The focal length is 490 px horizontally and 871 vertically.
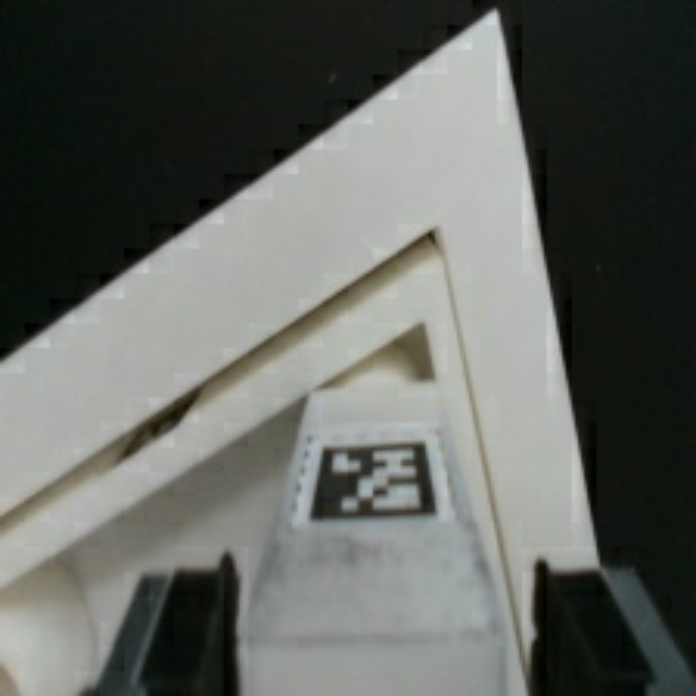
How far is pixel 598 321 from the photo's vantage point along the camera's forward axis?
140mm

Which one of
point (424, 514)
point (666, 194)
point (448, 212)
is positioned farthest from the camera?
point (666, 194)

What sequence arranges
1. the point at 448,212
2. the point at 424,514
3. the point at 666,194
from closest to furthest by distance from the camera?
the point at 424,514
the point at 448,212
the point at 666,194

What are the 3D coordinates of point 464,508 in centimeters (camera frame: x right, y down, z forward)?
(1.8, 1.5, 7.9)

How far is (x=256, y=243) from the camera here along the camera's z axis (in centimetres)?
11.5

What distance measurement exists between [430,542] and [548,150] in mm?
89

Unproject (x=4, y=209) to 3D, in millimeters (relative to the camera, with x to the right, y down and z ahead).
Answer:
(-104, -22, 147)

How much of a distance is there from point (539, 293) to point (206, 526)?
103 millimetres

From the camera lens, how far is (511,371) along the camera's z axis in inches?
4.49

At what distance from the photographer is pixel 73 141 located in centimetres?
14.4

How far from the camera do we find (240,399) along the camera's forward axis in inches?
4.66

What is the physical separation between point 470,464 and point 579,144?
0.06m

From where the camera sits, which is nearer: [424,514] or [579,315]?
[424,514]

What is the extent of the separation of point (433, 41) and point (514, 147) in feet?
0.12

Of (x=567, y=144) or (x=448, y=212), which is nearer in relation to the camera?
(x=448, y=212)

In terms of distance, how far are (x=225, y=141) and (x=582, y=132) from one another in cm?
10.0

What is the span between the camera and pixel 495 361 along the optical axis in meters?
0.11

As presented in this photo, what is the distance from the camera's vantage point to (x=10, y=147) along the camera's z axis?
14.5cm

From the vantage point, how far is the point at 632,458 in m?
0.14

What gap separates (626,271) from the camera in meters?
0.14

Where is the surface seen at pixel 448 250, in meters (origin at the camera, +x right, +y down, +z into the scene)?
(0.022, -0.012, 0.112)

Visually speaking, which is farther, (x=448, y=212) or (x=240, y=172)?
(x=240, y=172)
